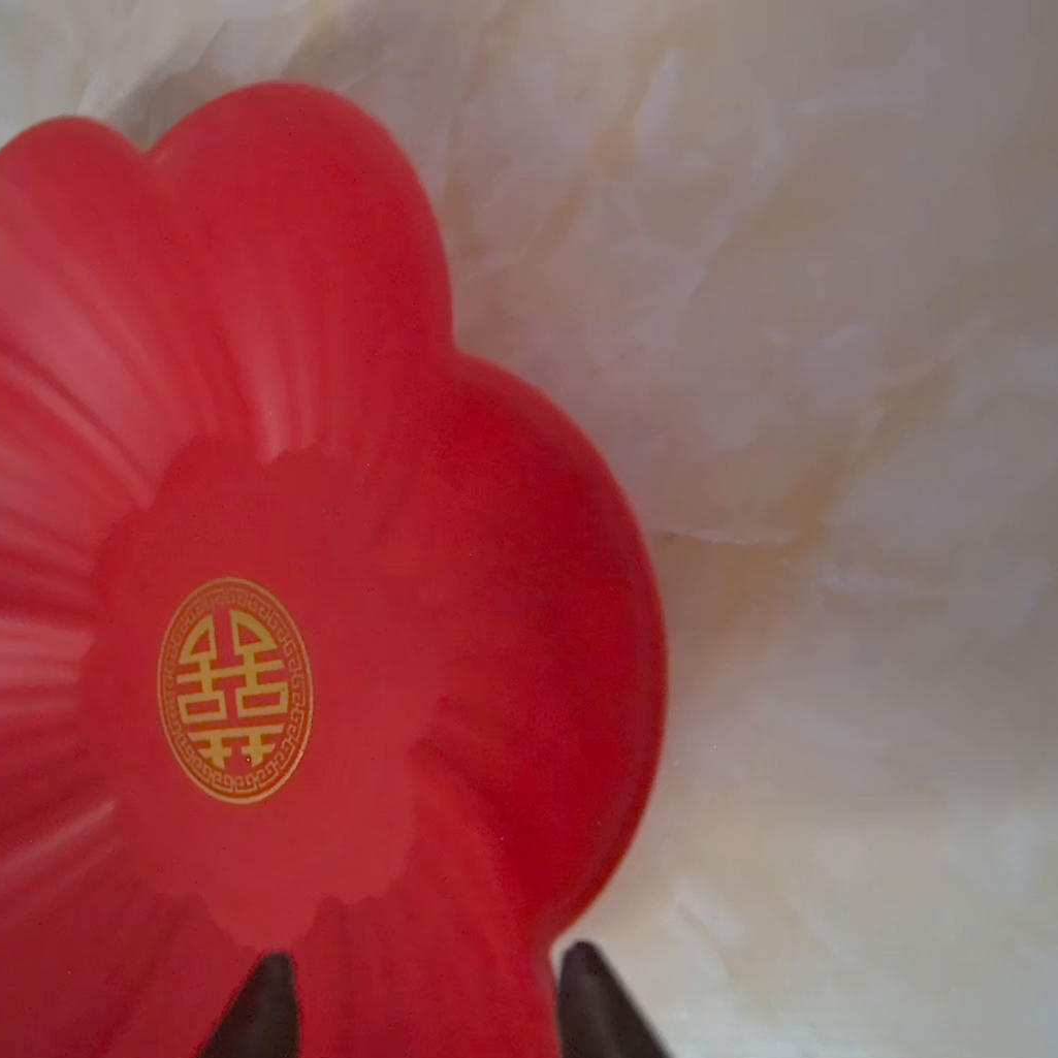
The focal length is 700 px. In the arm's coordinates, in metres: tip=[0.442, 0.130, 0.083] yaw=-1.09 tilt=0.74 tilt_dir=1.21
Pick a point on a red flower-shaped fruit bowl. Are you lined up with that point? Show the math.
Red flower-shaped fruit bowl: at (243, 668)
Where the gripper would land if it went straight down: (418, 985)
Gap right in the picture ≈ -0.087 m
Gap up in the picture ≈ 0.036 m
Picture right, in the arm's axes = (cos(yaw), sin(yaw)) = (cos(-1.09), sin(-1.09)) = (0.462, -0.887)
Picture up, in the arm's axes = (-sin(yaw), cos(yaw)) = (0.887, 0.462)
Move = gap right * picture right + gap up * picture up = -0.087 * (0.462, -0.887) + 0.036 * (0.887, 0.462) = (-0.008, 0.094) m
New position = tip + move = (0.442, 0.130) + (-0.008, 0.094) = (0.434, 0.224) m
Distance to move = sqrt((-0.008)^2 + 0.094^2) = 0.094 m
Lined up (within 0.02 m)? 0.094 >= 0.02, so no
